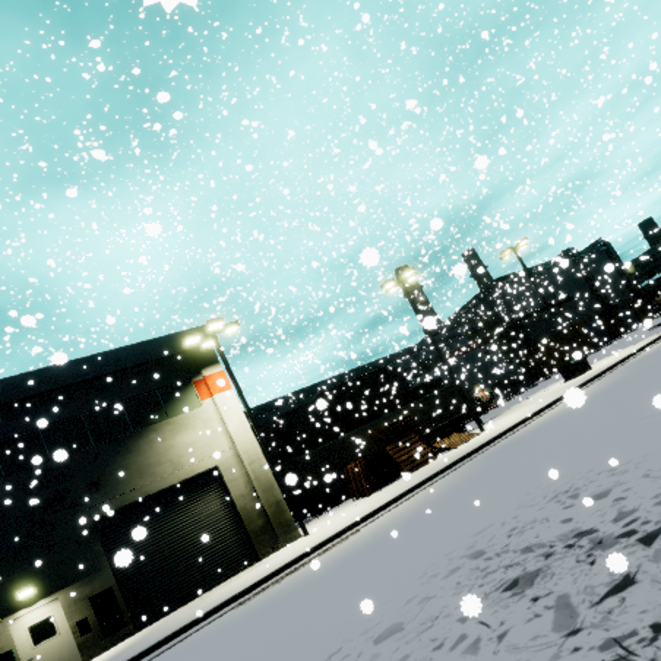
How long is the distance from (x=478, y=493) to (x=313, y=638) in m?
5.52

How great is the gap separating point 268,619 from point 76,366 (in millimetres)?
15207

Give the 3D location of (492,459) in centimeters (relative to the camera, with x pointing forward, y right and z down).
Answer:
(1474, 540, 436)

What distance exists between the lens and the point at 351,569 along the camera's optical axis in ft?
32.0

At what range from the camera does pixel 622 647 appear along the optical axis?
113 inches

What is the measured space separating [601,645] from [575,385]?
22.9 m

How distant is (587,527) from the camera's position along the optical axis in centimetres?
523

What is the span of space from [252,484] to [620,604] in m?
19.1

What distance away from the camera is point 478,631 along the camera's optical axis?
13.7 ft

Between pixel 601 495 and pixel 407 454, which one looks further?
pixel 407 454

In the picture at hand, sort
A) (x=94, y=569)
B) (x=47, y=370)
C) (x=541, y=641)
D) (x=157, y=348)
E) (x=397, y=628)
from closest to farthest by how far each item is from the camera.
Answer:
1. (x=541, y=641)
2. (x=397, y=628)
3. (x=94, y=569)
4. (x=47, y=370)
5. (x=157, y=348)

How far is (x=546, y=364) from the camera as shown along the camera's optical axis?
6266 cm

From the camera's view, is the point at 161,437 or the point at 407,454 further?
the point at 407,454

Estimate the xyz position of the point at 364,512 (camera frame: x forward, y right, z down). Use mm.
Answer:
(16361, 1286, 6669)

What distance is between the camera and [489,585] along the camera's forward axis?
506 cm

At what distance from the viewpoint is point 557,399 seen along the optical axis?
2115 centimetres

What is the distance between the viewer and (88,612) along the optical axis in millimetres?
17081

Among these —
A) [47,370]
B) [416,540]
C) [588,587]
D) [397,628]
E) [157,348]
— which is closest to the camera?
[588,587]

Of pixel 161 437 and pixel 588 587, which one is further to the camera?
pixel 161 437

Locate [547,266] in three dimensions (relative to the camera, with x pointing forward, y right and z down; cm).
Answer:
(7224, 3469, -976)

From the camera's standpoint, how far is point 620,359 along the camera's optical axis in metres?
24.3

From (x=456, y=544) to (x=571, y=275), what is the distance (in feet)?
255

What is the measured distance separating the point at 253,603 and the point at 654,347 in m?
24.3
